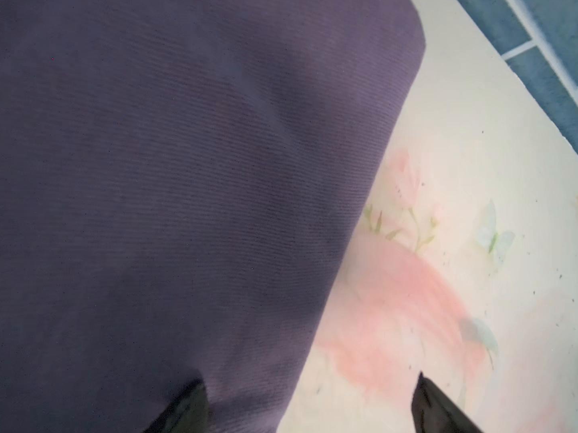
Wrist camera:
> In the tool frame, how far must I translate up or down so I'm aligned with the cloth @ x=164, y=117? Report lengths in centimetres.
7.8 centimetres up
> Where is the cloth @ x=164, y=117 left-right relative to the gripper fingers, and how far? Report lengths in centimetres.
4.7 centimetres to the left
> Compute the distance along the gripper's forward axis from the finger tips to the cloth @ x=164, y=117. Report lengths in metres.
about 0.027 metres
